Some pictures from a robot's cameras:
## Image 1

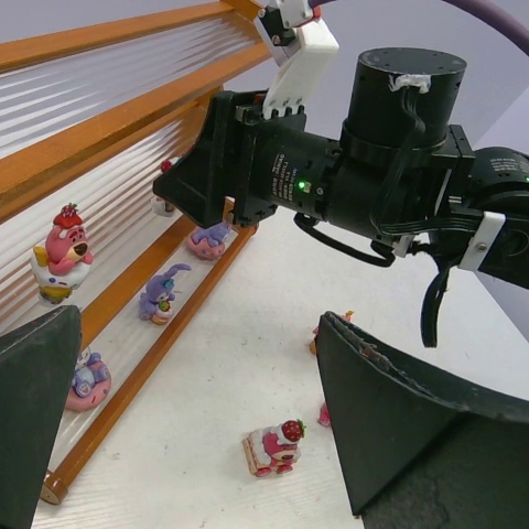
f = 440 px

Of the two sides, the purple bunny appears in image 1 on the left.
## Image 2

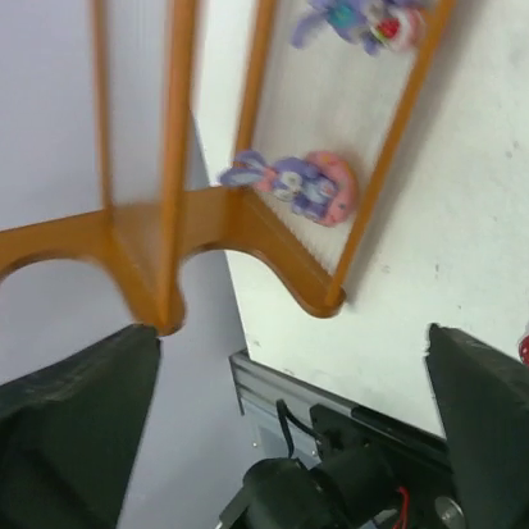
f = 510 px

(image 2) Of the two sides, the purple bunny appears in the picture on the right.
